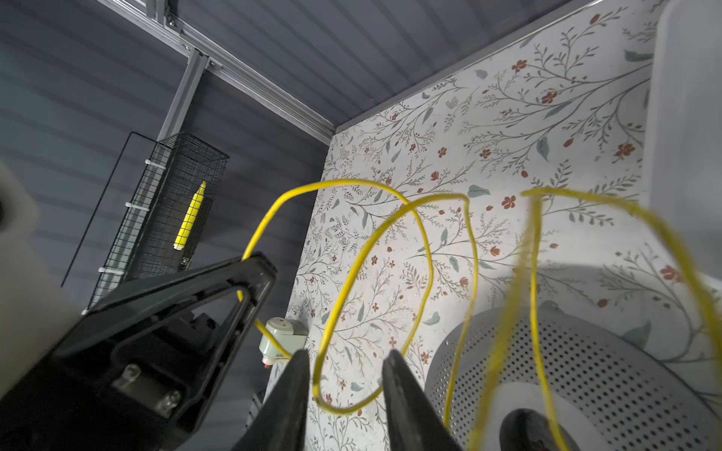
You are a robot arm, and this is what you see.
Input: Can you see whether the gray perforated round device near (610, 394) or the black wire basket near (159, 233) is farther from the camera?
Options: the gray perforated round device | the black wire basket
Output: the black wire basket
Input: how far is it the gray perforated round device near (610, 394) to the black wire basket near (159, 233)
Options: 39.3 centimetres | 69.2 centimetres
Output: 69.2 centimetres
